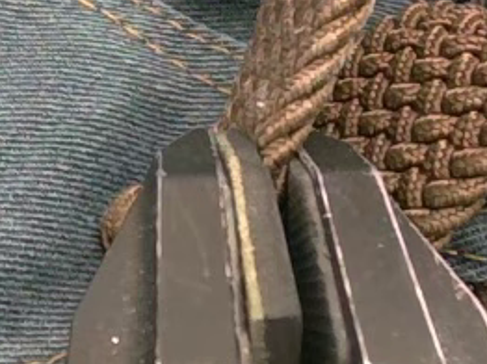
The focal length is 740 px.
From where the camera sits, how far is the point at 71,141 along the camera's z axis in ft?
0.337

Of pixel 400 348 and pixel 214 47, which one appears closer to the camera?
pixel 400 348

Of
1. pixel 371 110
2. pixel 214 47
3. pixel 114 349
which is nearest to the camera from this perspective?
pixel 114 349

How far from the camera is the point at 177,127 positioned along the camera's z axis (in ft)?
0.364

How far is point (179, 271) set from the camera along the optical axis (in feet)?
0.207

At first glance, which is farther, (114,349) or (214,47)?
(214,47)

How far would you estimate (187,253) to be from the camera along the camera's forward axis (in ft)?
0.212

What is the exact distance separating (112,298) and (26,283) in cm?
3.7

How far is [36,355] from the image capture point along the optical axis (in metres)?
0.092

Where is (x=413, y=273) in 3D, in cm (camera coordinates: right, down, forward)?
(1.5, 0.8, 6.5)

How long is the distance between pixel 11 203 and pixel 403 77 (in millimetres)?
54

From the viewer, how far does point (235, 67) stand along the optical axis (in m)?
0.117

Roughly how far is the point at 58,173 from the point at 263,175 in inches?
1.49

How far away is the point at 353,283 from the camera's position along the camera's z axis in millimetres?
63

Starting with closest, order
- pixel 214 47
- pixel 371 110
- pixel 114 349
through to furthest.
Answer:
pixel 114 349 → pixel 371 110 → pixel 214 47

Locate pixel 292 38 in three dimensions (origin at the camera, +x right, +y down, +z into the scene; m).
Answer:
(0.005, -0.016, 0.080)

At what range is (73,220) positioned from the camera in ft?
0.329

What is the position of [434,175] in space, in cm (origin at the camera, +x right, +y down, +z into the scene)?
(2.3, -0.1, 8.9)

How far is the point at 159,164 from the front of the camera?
0.245 ft

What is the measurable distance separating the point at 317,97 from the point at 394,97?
0.068ft

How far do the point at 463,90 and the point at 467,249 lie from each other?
0.020m
